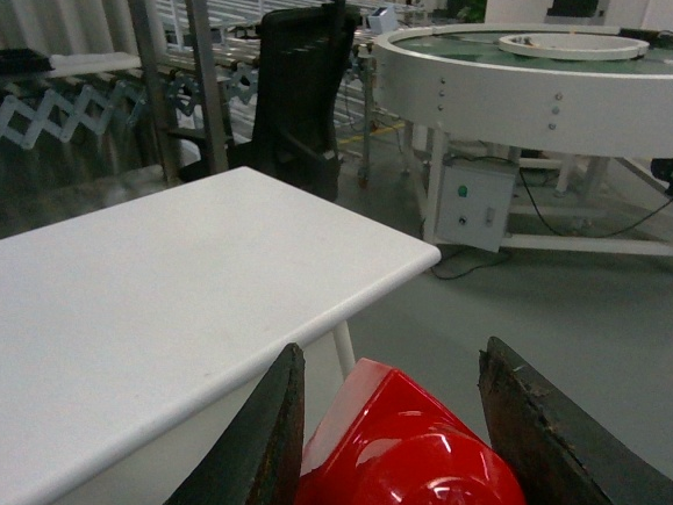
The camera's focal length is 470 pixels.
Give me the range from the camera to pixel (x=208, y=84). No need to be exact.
1182 mm.

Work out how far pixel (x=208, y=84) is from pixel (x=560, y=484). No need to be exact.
1256 mm.

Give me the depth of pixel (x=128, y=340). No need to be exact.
505 mm.

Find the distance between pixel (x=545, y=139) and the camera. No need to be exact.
1490 mm.

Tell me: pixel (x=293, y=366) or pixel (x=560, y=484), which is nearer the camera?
Pixel (x=560, y=484).

